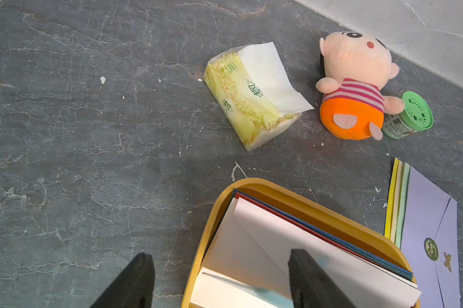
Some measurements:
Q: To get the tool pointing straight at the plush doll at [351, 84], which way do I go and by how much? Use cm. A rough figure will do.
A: 19cm to the right and 0cm up, then it's aligned.
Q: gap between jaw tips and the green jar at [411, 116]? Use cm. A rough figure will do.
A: I estimate 43cm.
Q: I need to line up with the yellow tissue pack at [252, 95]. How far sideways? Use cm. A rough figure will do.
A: 4cm to the right, approximately.
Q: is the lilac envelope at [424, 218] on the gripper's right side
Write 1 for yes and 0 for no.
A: 1
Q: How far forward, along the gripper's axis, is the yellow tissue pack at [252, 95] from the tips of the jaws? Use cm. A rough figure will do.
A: Something like 23cm.
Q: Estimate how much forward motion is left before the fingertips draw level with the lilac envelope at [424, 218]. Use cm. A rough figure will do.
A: It's 21cm.
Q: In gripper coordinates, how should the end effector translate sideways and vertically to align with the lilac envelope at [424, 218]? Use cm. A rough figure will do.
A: In gripper coordinates, pointing the fingers straight at the lilac envelope at [424, 218] calls for a shift of 33cm to the right and 19cm down.
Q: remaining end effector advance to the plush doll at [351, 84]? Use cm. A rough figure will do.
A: That'd be 28cm.
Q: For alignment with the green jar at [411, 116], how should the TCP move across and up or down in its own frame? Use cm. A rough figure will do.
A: Aligning the claw with the green jar at [411, 116] in gripper coordinates takes 32cm to the right and 5cm down.
